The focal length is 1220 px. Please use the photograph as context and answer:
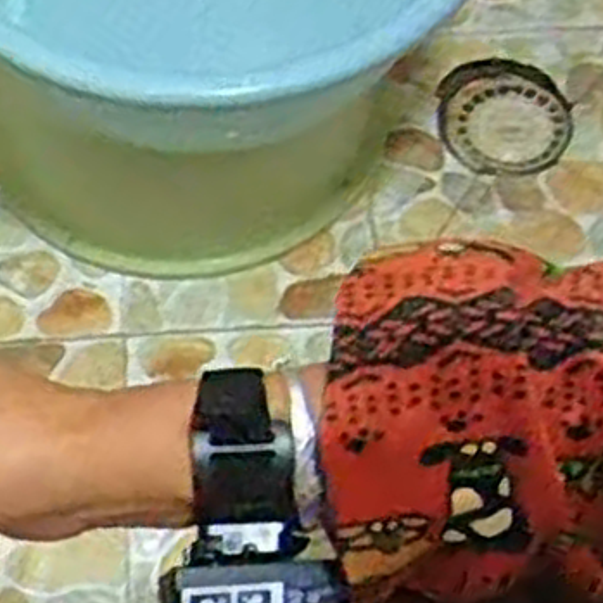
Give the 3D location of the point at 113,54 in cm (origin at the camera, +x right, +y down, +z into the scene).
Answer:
(-15.9, -20.8, 102.6)

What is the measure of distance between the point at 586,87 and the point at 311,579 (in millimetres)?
820

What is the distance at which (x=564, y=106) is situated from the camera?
1.146 m

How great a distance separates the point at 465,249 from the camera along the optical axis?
45.1cm

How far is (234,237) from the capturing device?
3.371 feet

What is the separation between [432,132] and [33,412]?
75.5cm

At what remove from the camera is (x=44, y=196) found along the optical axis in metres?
1.024

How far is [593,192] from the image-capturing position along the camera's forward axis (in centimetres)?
111.0

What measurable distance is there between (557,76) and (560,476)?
807 mm

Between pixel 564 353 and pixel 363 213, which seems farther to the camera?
pixel 363 213

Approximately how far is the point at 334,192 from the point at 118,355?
233mm

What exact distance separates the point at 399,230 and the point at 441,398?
0.659 metres

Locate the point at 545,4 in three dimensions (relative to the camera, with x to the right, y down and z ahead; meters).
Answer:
(0.231, -0.282, 1.180)

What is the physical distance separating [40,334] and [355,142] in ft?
1.053

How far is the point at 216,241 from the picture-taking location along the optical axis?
40.35 inches

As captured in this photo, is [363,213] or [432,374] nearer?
[432,374]

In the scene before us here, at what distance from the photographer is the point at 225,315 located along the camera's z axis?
1.012 metres

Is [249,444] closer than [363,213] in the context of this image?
Yes

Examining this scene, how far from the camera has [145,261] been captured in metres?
1.025

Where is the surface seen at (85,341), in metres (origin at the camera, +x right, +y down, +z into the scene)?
(-0.178, 0.033, 0.998)

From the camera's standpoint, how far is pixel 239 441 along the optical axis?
42.2 centimetres
